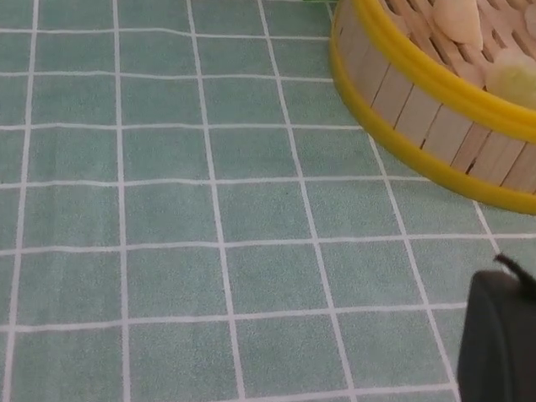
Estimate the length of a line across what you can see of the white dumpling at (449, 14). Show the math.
Physical size ≈ 2.7 cm
Opposite edges: (433, 16), (478, 12)
Apparent size = √((478 − 433)² + (16 − 12)²) = 45 px
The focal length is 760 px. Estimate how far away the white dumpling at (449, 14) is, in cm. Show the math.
Depth = focal length × physical size / apparent size = 760 × 2.7 / 45 = 45.6 cm
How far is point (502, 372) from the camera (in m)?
0.09
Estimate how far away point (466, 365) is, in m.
0.12
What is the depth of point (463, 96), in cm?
38.1
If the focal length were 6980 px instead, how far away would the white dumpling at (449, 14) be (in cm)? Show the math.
Depth = focal length × physical size / apparent size = 6980 × 2.7 / 45 = 418.8 cm
